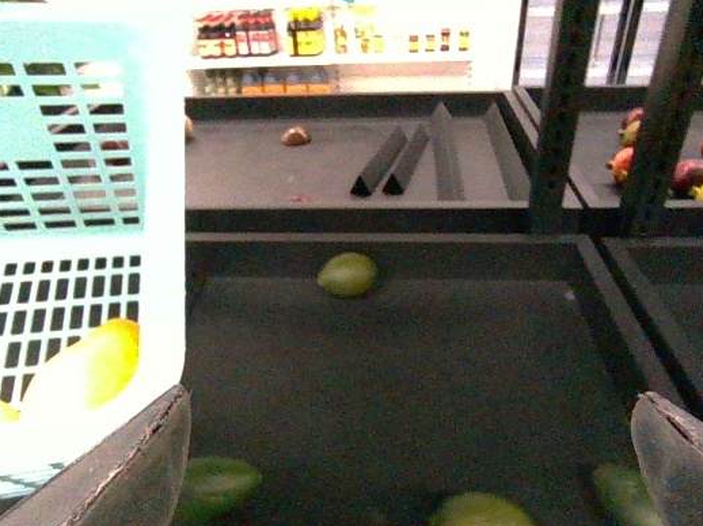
Prompt: Could you estimate how far the basket at (x=56, y=228) is from the camera?
1) 44.6 centimeters
2) 83.7 centimeters
3) 12.6 centimeters
4) 23.7 centimeters
Response: 1)

Prompt: Let me know the depth of point (x=669, y=410).
1) 4.5 centimeters
2) 8.8 centimeters
Response: 2)

Prompt: What is the distance between the camera and point (x=40, y=183)?
1) 26.6 centimeters
2) 42.8 centimeters
Response: 2)

